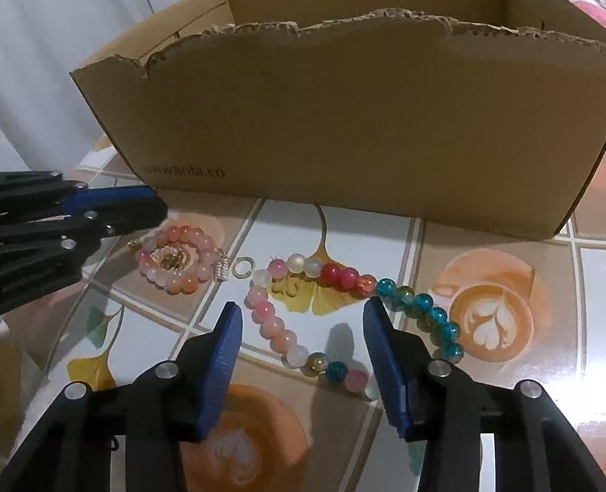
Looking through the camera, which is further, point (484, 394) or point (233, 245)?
point (233, 245)

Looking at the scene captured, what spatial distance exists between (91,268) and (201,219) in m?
0.100

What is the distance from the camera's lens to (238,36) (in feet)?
0.366

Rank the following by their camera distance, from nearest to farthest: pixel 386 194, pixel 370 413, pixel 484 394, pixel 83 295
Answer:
1. pixel 484 394
2. pixel 370 413
3. pixel 386 194
4. pixel 83 295

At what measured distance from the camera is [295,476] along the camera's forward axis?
0.380 ft

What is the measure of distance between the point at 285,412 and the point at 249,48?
161mm

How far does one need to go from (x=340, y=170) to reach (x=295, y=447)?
14.0 centimetres

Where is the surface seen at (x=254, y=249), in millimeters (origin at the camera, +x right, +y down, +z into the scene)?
(-29, 2, 193)

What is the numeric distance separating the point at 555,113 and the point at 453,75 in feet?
0.160

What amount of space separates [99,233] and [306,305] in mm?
109

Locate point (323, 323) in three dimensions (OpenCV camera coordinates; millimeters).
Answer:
(10, 39, 158)

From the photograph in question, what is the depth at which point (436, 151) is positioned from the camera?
13.6 cm

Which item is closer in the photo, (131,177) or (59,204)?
(59,204)

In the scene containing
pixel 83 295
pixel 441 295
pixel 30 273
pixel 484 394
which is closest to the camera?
pixel 484 394

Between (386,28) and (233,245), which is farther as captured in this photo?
(233,245)

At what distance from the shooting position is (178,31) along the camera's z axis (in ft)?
0.705

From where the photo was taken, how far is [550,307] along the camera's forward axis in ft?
0.431

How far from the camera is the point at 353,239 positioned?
18.3 centimetres

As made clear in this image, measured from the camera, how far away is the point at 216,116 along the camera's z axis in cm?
15.7

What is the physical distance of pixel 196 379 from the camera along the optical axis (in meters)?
0.077

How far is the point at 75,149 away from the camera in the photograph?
3.443 feet

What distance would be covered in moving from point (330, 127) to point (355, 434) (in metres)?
0.141

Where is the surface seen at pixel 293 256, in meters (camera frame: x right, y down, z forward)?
(-0.005, 0.006, 0.175)
